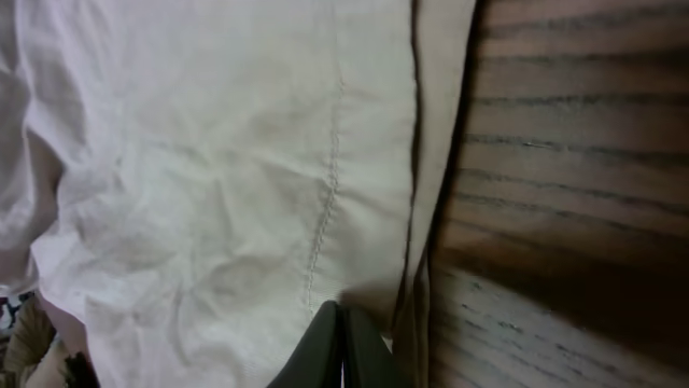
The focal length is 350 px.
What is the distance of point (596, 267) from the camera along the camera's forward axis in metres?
0.080

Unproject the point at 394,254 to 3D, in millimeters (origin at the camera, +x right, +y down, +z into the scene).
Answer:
(16, 19, 107)

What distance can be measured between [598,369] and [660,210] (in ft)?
0.136

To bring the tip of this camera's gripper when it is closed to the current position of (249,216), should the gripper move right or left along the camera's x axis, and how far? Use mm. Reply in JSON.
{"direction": "left", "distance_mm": 39}

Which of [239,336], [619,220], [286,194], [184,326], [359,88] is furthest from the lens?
[184,326]

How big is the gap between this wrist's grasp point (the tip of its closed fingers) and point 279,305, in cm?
6.2

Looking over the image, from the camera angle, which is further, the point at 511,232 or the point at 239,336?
the point at 239,336

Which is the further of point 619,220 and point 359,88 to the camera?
point 359,88

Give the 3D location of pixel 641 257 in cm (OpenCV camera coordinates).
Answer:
(6.5, 1.4, 7.4)

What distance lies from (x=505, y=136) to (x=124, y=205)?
0.211m

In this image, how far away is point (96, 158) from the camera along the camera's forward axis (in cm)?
21.8

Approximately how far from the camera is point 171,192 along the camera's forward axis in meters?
0.184

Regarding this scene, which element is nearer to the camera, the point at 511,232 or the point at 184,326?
the point at 511,232

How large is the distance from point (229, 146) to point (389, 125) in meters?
0.078

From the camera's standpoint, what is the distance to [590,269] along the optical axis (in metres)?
0.081

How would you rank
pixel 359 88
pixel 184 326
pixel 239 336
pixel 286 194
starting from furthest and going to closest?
pixel 184 326 → pixel 239 336 → pixel 286 194 → pixel 359 88

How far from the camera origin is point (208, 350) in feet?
0.593

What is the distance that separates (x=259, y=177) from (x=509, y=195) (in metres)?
0.091

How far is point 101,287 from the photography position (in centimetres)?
22.5

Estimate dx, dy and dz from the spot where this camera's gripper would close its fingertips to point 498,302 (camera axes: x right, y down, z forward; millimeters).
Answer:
(44, -5, 1)

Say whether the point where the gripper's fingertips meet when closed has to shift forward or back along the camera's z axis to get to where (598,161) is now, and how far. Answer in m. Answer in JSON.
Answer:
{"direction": "back", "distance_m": 0.019}

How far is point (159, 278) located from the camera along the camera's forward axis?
19.8cm

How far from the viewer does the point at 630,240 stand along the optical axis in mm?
75

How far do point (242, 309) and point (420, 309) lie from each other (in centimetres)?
9.1

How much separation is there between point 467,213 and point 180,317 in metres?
0.167

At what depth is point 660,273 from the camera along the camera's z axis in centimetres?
7.3

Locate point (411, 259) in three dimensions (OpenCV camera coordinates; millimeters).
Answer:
(21, 20, 106)
